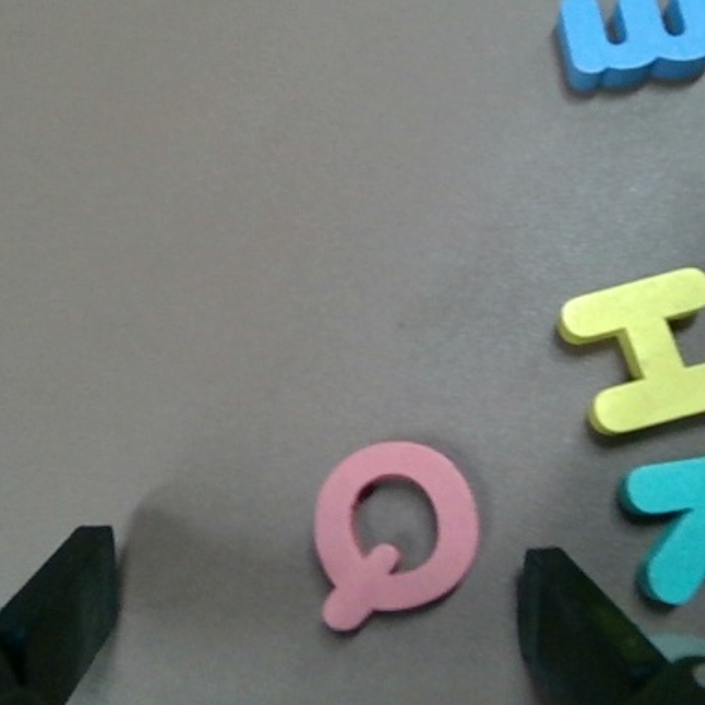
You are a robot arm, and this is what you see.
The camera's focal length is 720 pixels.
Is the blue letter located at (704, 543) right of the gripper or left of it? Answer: Right
